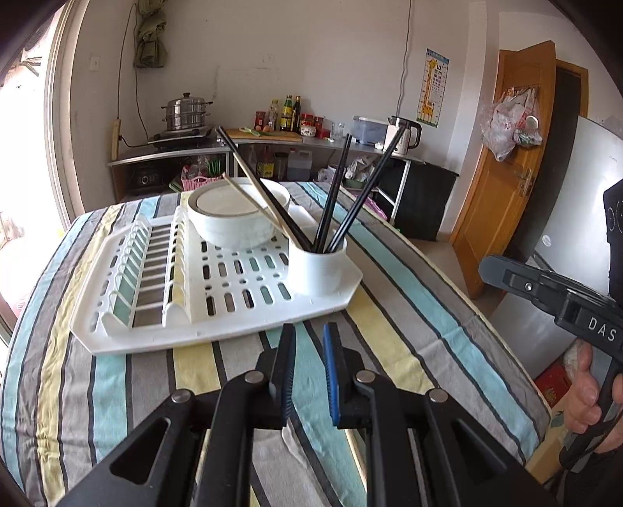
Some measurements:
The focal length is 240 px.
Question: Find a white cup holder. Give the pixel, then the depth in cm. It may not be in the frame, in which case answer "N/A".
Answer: <317, 269>, 26 centimetres

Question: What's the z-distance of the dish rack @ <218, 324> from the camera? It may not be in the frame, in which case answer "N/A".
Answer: ~24 centimetres

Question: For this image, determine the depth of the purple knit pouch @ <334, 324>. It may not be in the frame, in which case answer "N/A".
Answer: N/A

